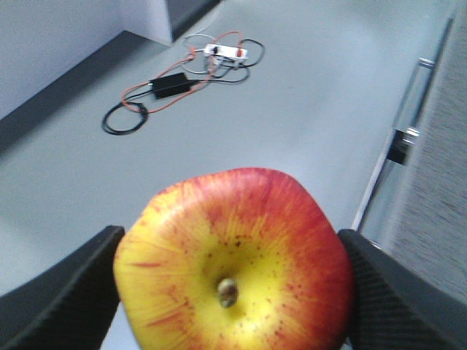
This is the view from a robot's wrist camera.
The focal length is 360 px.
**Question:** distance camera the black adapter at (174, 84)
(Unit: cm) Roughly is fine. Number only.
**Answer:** 168

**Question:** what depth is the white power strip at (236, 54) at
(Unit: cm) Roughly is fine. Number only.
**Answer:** 187

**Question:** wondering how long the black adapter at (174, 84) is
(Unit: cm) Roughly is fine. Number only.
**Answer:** 19

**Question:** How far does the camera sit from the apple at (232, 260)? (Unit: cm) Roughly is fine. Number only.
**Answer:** 10

